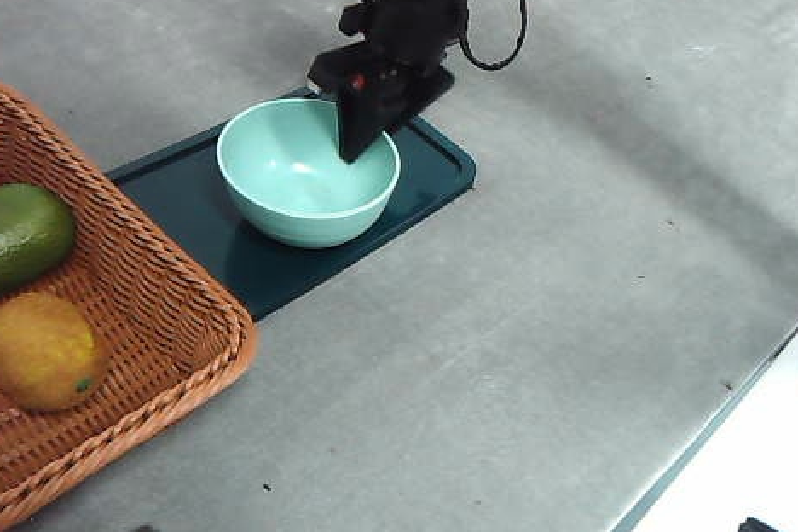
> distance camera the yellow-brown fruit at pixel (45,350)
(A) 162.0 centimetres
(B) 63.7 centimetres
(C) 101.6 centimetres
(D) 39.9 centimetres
D
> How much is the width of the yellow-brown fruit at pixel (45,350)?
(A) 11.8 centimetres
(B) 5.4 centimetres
B
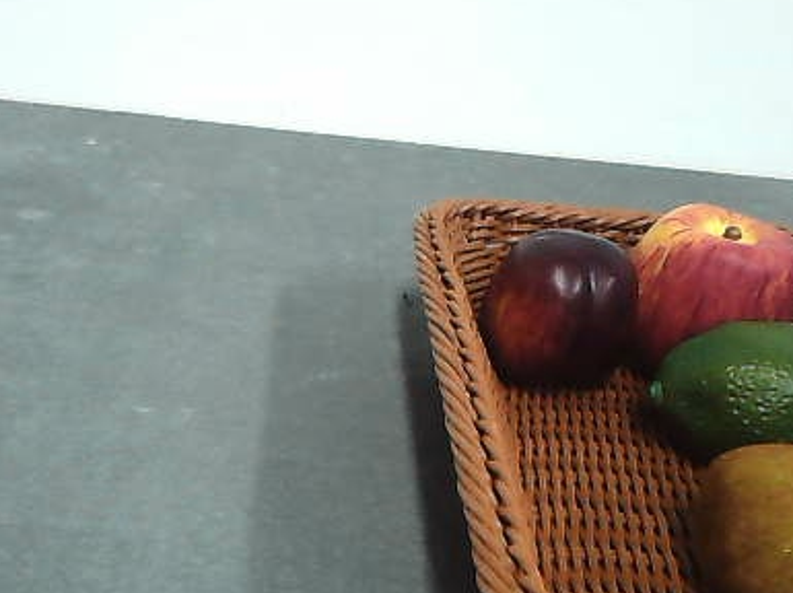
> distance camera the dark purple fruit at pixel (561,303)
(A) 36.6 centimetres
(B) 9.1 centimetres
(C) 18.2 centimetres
A
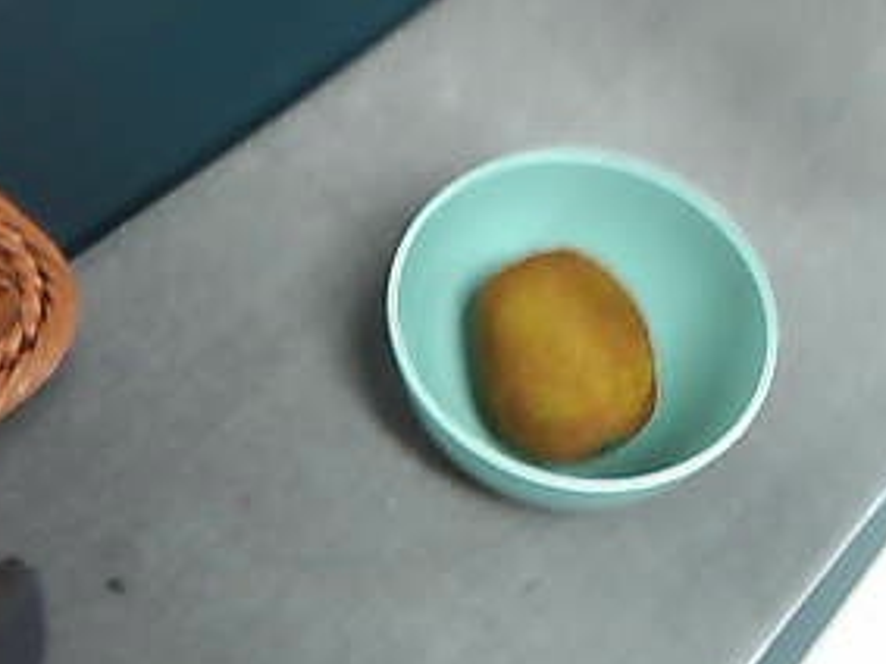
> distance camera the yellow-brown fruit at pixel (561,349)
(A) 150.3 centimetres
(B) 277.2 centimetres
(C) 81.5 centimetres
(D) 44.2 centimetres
D
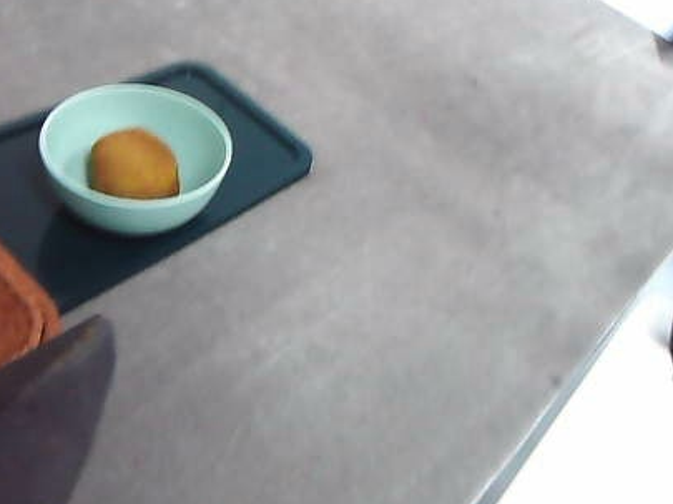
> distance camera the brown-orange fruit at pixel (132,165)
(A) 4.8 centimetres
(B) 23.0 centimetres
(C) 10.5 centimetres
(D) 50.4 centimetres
D
